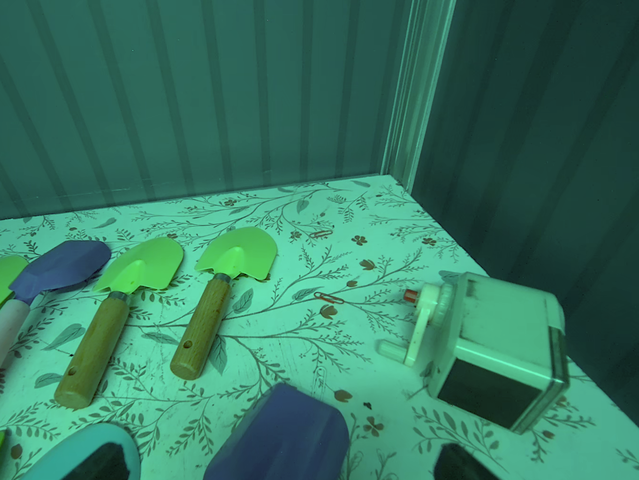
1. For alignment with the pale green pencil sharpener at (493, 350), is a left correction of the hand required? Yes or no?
No.
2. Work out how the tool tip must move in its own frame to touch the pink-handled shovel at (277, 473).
4 mm left, 70 mm down and 44 mm forward.
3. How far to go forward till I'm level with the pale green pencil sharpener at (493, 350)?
Approximately 83 mm.
